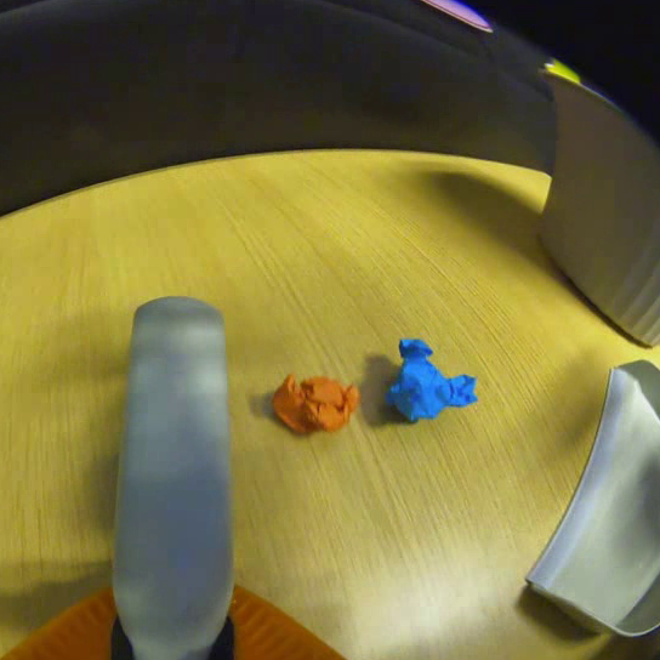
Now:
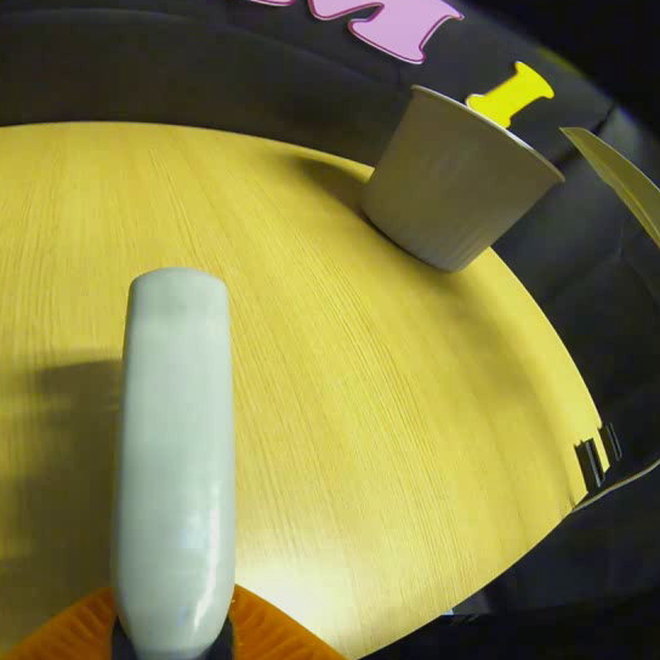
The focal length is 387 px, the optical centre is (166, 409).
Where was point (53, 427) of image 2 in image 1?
out of view
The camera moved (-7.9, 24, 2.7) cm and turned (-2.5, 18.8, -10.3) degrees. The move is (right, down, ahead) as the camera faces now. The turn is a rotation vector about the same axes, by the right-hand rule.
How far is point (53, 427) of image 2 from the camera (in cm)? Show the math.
Same point in image 1: out of view, so can't triangulate
Depth by eye ≈ 21.1 cm
